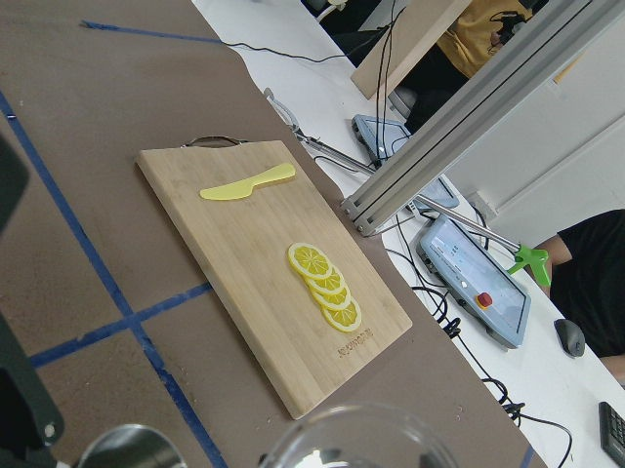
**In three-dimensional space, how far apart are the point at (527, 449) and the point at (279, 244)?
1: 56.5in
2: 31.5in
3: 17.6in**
3

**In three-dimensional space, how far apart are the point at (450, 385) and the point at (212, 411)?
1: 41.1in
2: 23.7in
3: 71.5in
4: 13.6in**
4

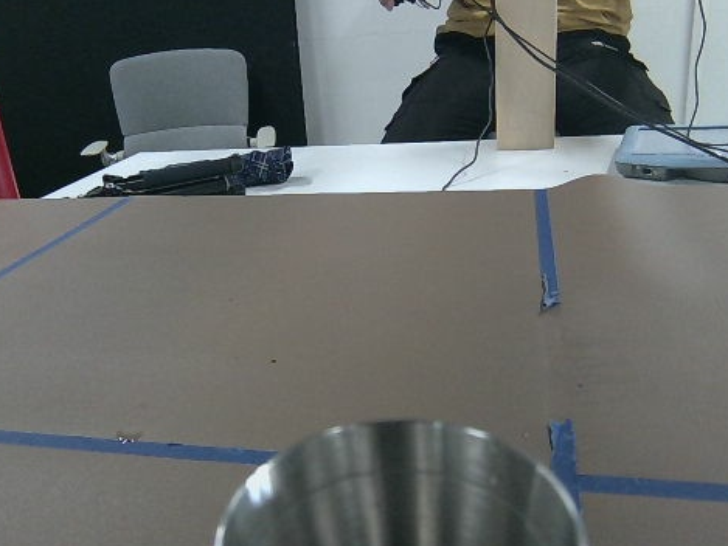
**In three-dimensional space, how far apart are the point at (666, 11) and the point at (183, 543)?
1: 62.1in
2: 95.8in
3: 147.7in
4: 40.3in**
2

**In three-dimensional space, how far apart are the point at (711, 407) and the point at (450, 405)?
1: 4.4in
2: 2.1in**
1

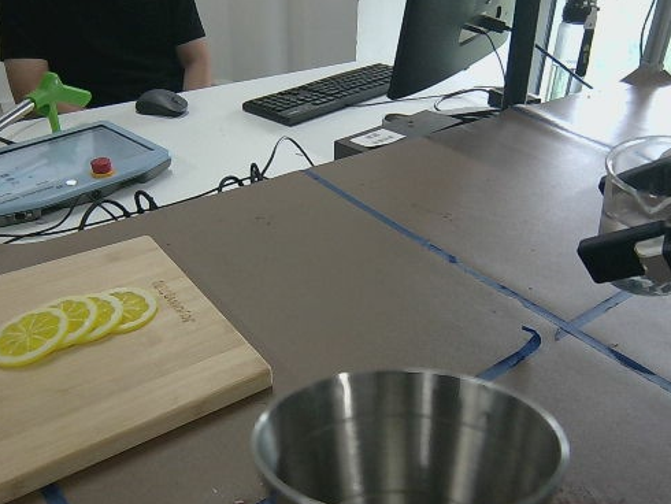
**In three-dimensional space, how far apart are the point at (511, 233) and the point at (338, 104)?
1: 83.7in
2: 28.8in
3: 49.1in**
2

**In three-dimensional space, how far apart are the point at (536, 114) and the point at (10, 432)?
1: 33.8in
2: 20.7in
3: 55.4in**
1

